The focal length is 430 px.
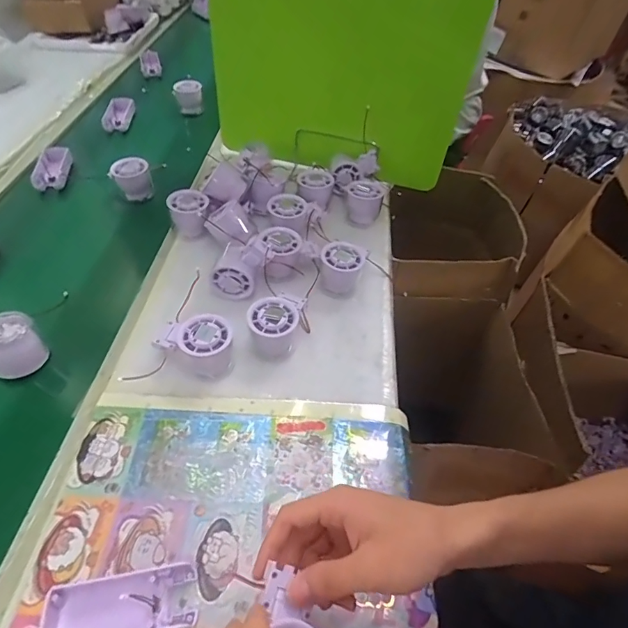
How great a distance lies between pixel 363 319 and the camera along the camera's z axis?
0.566 metres

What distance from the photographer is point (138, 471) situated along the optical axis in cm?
41.8

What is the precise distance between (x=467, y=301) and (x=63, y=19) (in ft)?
4.051

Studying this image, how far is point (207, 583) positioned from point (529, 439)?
2.409 feet

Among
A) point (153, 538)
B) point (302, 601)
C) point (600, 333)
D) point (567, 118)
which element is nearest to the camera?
point (302, 601)

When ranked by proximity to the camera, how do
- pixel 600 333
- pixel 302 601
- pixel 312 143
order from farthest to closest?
1. pixel 600 333
2. pixel 312 143
3. pixel 302 601

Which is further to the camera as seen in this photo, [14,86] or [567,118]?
[567,118]

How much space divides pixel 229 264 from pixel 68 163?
45.7 centimetres

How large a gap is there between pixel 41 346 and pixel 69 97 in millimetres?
773

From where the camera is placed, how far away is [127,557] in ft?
1.212

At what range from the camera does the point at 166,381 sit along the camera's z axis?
47.9 cm

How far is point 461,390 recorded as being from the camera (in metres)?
0.889

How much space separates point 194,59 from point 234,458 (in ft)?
4.394

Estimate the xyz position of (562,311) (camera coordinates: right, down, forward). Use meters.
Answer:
(0.576, -0.006, 0.999)

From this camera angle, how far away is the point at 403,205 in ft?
3.765

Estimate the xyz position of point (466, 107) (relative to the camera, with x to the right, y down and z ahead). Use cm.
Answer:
(37.0, -50.0, 104.2)

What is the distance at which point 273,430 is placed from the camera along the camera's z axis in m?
0.453

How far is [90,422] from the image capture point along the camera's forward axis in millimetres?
447

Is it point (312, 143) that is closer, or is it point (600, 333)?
point (312, 143)

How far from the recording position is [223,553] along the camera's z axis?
0.377 meters

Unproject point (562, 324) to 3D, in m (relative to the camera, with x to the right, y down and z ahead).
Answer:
(0.585, 0.024, 1.013)

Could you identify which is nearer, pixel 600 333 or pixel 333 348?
pixel 333 348

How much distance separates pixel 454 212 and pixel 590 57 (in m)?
0.783
